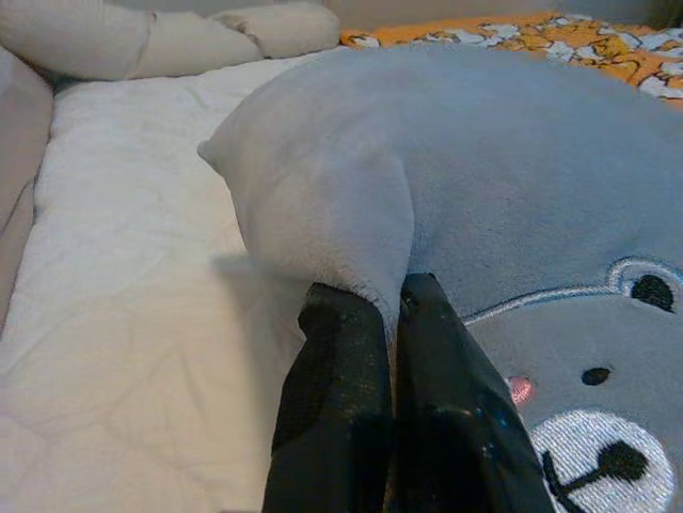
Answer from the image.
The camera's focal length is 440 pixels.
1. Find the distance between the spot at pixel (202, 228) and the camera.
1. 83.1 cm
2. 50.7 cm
2
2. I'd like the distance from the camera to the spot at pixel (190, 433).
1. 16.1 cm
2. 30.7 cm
2
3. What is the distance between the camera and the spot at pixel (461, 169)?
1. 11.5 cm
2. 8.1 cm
1
